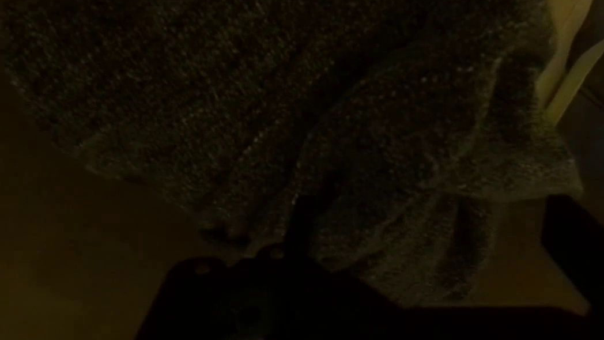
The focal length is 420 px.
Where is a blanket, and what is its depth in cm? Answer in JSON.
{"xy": [257, 74], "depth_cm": 20.5}
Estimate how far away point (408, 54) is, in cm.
19.7
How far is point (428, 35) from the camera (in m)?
0.20
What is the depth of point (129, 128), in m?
0.21
